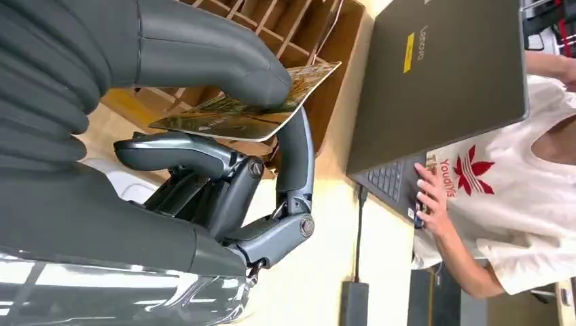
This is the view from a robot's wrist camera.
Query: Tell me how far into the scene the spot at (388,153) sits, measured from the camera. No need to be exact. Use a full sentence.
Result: The z-distance from the camera to the spot at (388,153) is 39 cm.
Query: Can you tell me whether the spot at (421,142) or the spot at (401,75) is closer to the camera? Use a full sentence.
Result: From the camera's viewpoint, the closer of the spot at (421,142) and the spot at (401,75) is the spot at (421,142).
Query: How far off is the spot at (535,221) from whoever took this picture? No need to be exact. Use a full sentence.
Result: The spot at (535,221) appears at a camera distance of 63 cm.
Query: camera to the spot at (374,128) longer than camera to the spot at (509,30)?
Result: yes
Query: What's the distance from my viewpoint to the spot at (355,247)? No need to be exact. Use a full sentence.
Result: Along the camera's viewing axis, the spot at (355,247) is 47 cm out.
